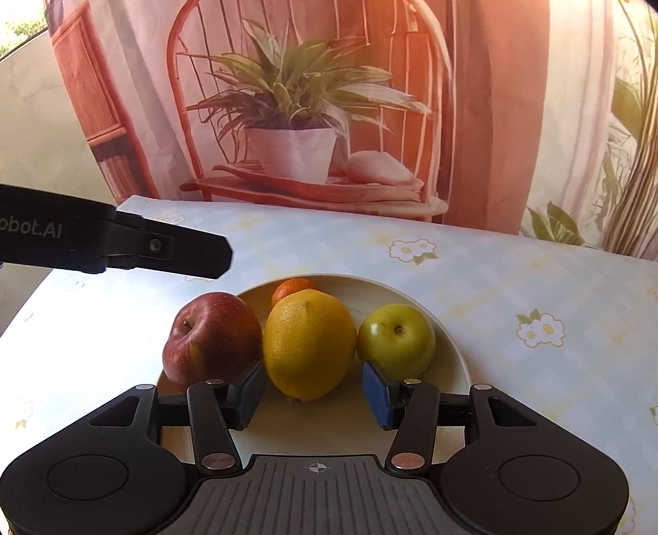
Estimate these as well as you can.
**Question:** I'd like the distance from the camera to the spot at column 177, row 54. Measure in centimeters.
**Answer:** 36.3 cm or so.

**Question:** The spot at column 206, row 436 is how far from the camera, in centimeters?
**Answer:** The spot at column 206, row 436 sits about 6.2 cm away.

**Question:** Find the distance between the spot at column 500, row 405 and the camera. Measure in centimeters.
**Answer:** Roughly 7.4 cm.

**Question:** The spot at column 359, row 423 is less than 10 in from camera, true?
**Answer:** yes

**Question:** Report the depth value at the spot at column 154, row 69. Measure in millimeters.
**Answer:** About 388 mm.

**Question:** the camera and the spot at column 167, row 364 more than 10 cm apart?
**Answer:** yes

